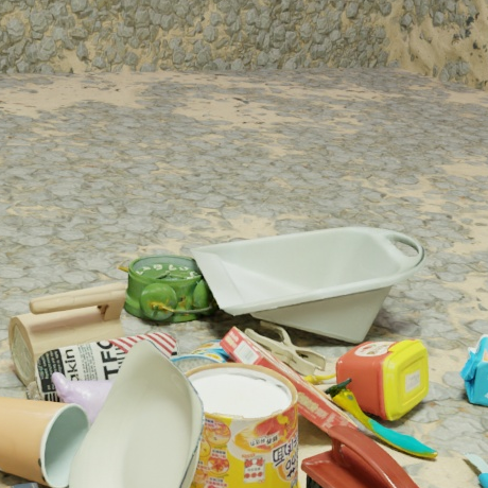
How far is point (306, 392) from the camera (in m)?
0.97
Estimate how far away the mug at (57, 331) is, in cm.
105.1
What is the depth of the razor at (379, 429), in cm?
101.0
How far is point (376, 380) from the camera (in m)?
1.03
